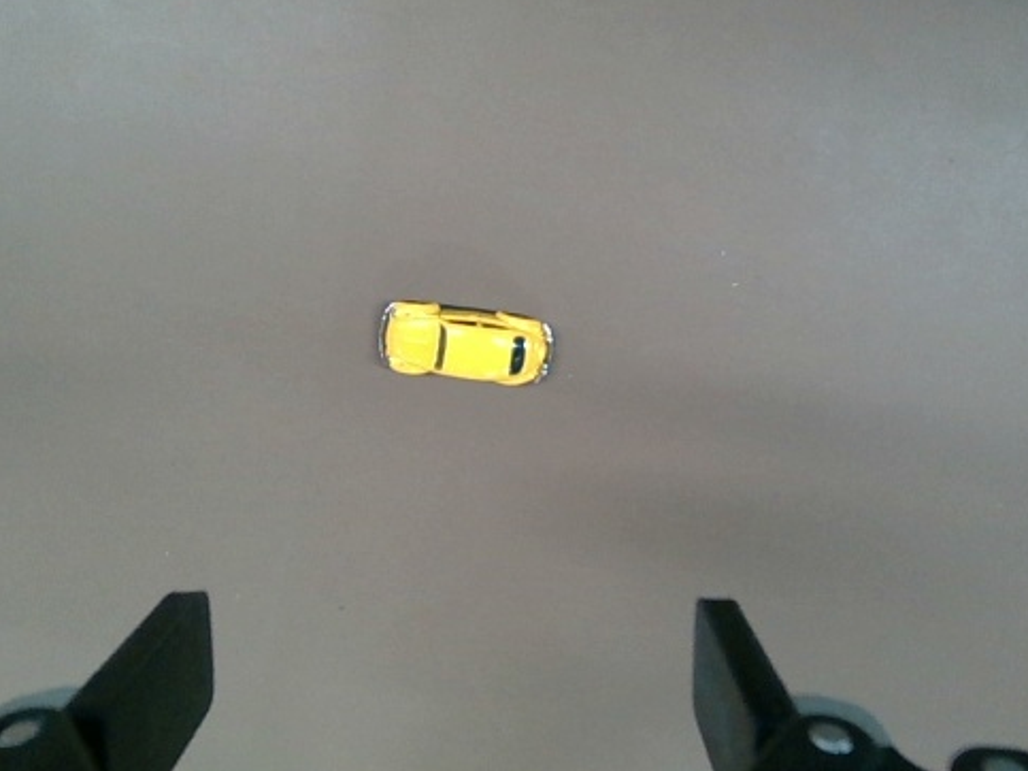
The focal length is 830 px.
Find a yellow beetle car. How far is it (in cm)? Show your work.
Position in the image: (462, 343)
Edges: (379, 333), (552, 353)
Apparent size = √((552 − 379)² + (353 − 333)²) = 174 px
Real size ≈ 11.5 cm
Depth = focal length × real size / apparent size = 830 × 11.5 / 174 = 54.9 cm
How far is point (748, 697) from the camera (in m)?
0.114
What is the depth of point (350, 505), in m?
0.579
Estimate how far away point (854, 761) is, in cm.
9.9
